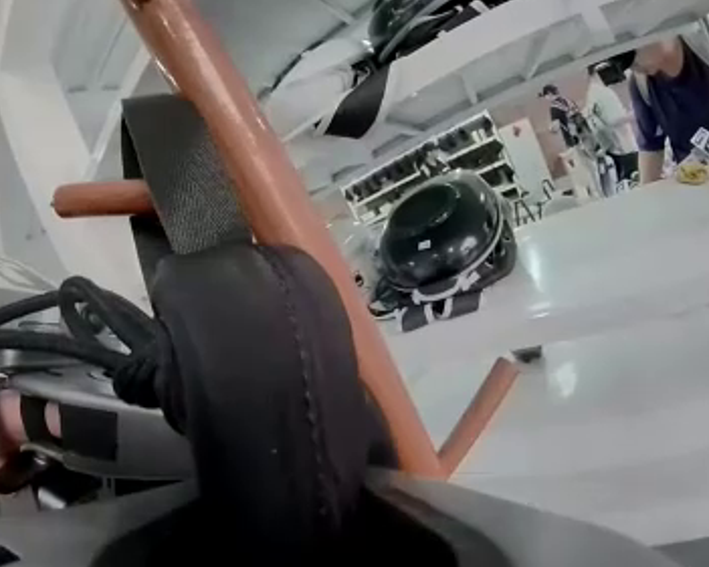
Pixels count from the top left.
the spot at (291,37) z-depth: 86.3cm.
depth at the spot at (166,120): 11.1cm.
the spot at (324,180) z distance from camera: 114.7cm.
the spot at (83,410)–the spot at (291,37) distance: 116.5cm.
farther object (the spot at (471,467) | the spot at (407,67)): The spot at (471,467).
